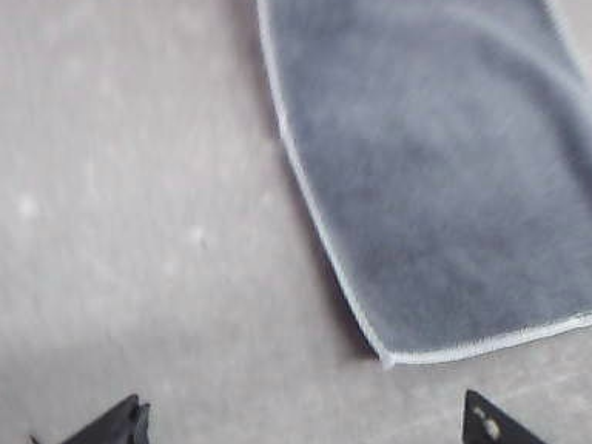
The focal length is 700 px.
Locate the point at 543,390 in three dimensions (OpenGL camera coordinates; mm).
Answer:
(124, -85, -348)

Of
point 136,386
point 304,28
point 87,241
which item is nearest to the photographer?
point 136,386

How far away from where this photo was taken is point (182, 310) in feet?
1.04

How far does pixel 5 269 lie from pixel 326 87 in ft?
0.65

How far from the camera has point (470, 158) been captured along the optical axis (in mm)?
402

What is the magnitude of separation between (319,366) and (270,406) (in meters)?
0.03

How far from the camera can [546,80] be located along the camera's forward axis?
1.480ft

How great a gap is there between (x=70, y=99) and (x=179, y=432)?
0.17 metres

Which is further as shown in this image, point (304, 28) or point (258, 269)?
point (304, 28)

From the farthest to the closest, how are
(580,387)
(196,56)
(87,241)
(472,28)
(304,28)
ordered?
(472,28), (304,28), (196,56), (580,387), (87,241)

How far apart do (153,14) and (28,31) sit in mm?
66

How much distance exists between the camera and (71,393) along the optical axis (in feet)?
0.95

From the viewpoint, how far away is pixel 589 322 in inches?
14.72

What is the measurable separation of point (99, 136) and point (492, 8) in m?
0.28

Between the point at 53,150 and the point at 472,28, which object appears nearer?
the point at 53,150

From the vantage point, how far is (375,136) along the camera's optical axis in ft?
1.28

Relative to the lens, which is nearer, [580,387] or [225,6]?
[580,387]

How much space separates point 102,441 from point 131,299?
0.21 meters

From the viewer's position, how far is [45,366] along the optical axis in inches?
11.51

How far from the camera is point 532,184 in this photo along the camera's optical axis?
40.7cm

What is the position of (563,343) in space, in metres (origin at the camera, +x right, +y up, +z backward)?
(0.140, -0.063, -0.364)

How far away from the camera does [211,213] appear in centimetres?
34.4

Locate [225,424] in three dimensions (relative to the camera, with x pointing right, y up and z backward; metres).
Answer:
(-0.030, -0.088, -0.300)
